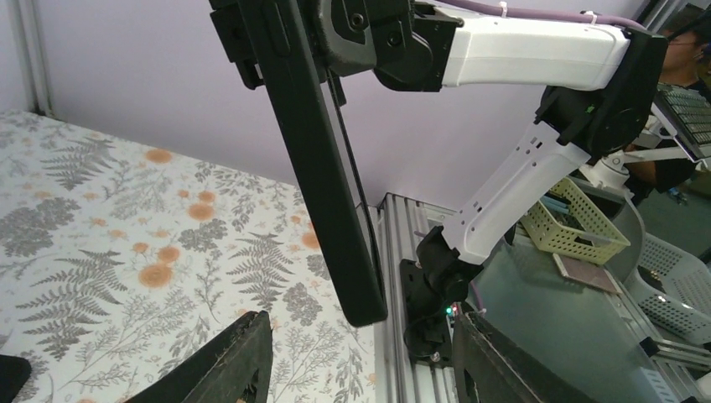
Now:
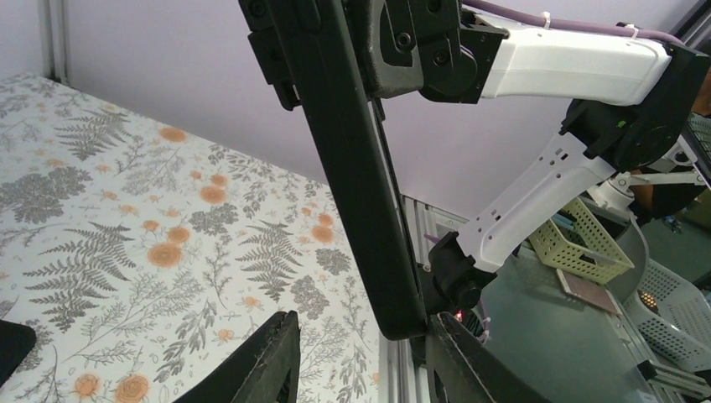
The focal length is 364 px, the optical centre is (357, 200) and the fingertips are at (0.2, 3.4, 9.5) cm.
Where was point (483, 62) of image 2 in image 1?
[439, 50]
